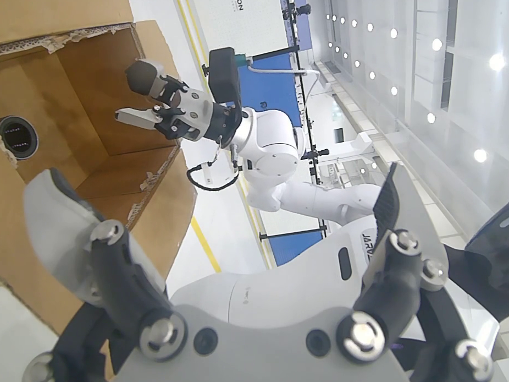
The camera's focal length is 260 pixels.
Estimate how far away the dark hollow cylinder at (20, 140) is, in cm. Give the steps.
True size ≈ 5.0 cm
Edge pixels: (9, 116), (29, 157)
Size in pixels = √((29 − 9)² + (157 − 116)²) = 46 px
Depth = focal length × true size / size in pixels = 260 × 5.0 / 46 = 28.3 cm
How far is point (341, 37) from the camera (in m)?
7.88
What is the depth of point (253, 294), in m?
0.56
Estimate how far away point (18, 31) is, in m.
0.21
